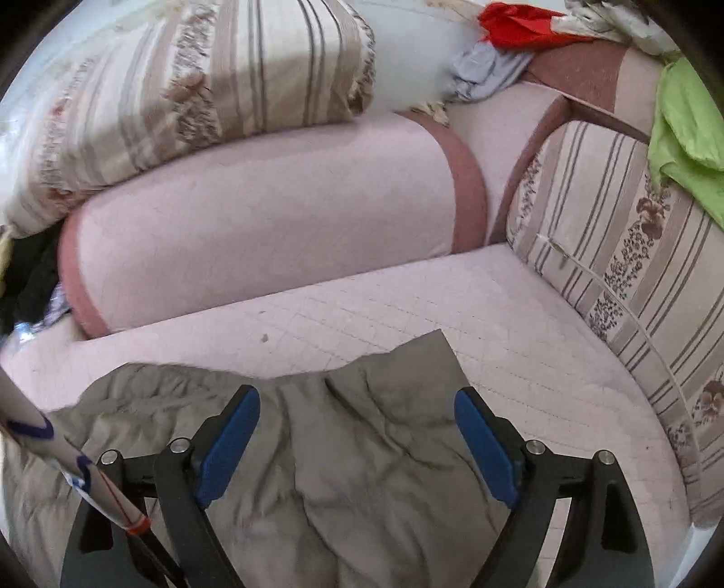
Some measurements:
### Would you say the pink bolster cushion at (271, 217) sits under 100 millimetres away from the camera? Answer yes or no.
no

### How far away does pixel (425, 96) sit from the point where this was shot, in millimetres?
about 499 millimetres

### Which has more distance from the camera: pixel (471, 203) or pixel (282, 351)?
pixel (471, 203)

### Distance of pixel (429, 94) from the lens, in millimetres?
about 496 millimetres

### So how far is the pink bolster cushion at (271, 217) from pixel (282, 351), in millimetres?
about 179 millimetres

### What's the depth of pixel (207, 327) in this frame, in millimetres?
about 355 millimetres

